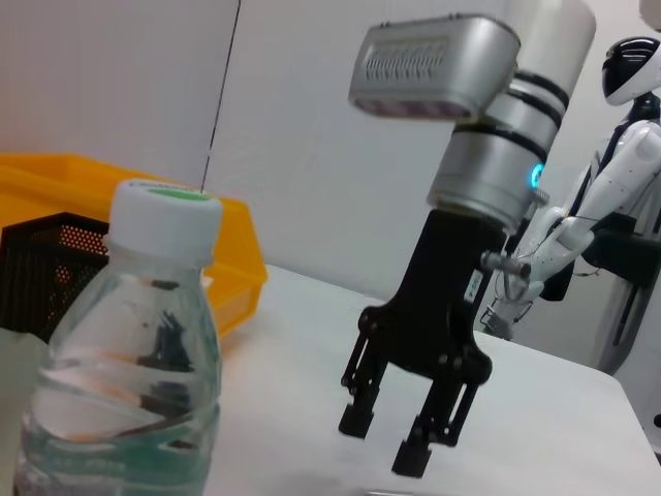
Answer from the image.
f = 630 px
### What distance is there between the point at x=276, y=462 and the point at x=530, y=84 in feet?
0.9

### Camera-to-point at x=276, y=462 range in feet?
1.3

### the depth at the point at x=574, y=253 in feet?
6.1

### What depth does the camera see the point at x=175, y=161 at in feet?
2.7

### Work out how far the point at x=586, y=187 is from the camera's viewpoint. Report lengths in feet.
6.9

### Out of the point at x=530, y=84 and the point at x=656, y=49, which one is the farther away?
point at x=656, y=49

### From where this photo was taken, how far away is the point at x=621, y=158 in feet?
5.8

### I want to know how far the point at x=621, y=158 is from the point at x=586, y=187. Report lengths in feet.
1.0

